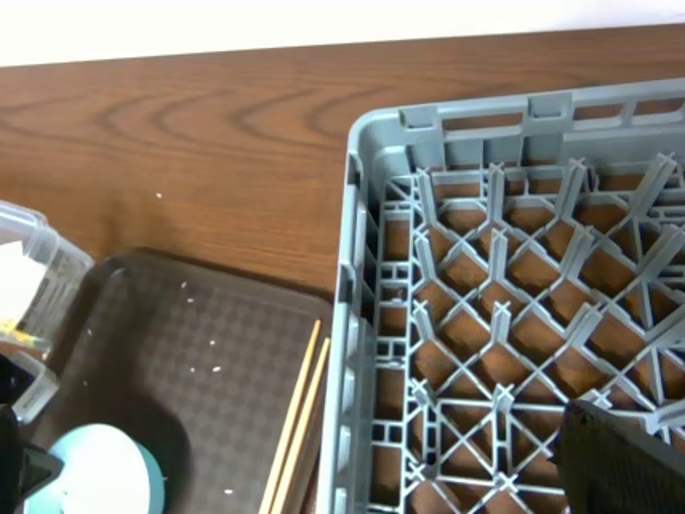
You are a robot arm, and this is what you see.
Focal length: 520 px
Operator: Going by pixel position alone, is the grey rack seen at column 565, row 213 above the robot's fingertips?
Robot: Yes.
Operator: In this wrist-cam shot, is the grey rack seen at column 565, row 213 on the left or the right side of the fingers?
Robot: Going by the photo, right.
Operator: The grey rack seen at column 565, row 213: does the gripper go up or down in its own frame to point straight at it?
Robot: It's down in the gripper's frame.
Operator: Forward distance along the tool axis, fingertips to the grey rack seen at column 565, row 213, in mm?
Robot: It's 324 millimetres.
